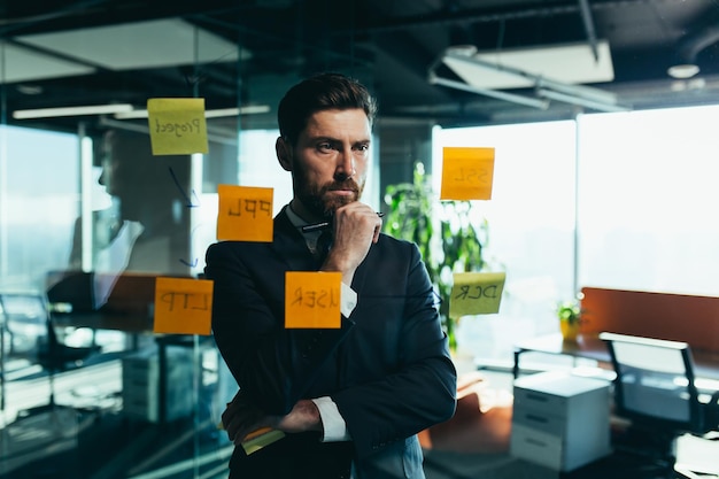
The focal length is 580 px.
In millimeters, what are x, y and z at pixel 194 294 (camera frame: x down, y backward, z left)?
(129, -1365, 387)

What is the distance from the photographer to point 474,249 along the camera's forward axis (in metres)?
2.79

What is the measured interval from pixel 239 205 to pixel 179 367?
9.16ft

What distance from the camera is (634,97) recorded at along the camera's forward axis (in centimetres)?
216

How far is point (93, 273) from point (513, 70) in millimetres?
2803

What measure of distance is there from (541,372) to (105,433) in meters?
2.52

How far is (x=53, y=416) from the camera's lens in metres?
3.36

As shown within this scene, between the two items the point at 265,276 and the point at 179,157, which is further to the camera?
the point at 179,157

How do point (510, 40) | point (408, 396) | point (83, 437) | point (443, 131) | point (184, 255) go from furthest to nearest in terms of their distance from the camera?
1. point (184, 255)
2. point (83, 437)
3. point (510, 40)
4. point (443, 131)
5. point (408, 396)

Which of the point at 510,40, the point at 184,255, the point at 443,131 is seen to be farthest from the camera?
the point at 184,255

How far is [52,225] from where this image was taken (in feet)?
12.8

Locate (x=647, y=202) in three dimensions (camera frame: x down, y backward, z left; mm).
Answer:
(-127, -2016, -997)

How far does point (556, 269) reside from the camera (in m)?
4.17

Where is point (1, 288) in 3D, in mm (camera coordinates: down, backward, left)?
(297, -3500, 2153)

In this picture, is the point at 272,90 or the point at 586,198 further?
the point at 586,198

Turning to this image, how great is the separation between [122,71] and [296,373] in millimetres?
4489

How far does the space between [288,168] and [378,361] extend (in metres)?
0.44

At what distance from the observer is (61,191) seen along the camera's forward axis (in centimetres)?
386

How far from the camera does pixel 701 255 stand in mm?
1675

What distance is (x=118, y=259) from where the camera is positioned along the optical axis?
3.76 meters

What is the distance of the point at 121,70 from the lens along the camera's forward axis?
4.76m

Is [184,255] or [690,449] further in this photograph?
[184,255]

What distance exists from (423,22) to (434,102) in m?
0.38
